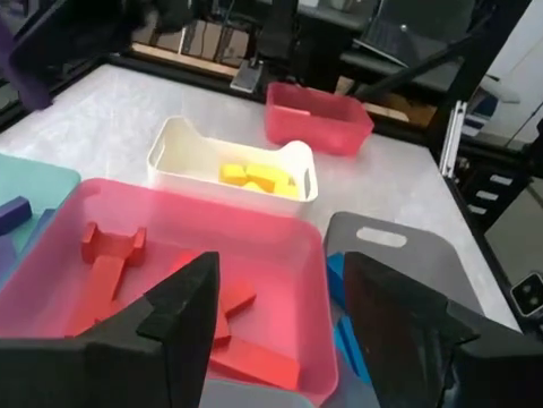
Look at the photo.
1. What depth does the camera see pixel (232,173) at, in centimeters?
It's 50.0 cm away.
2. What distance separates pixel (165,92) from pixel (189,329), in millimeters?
Around 728 mm, point to point.
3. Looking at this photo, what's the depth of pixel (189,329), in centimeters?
It's 7.1 cm away.
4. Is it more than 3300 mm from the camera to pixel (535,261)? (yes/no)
No.
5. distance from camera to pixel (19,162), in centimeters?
Roughly 36.0 cm.
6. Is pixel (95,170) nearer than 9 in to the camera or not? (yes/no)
No.
